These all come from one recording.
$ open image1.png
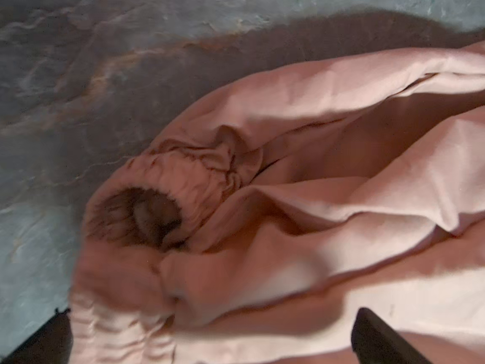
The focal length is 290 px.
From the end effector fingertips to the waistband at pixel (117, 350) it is 1.5 inches.
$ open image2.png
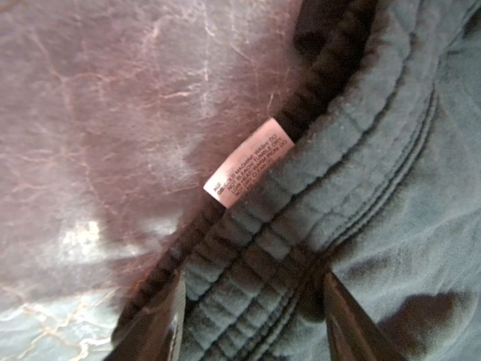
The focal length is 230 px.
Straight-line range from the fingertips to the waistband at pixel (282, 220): 1.2 inches.
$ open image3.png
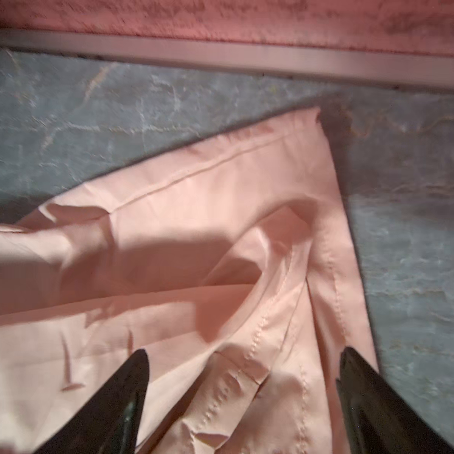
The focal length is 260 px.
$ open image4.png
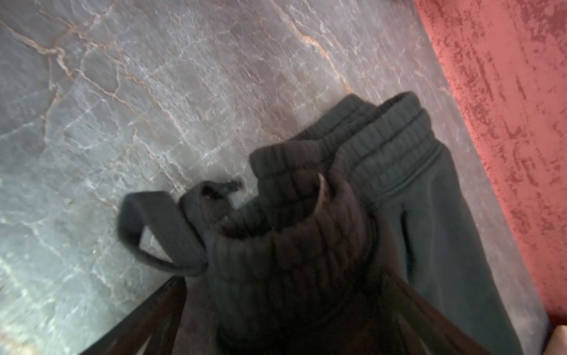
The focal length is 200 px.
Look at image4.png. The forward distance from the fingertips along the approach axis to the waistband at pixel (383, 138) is 2.6 inches.
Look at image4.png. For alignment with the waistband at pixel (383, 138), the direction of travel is right.
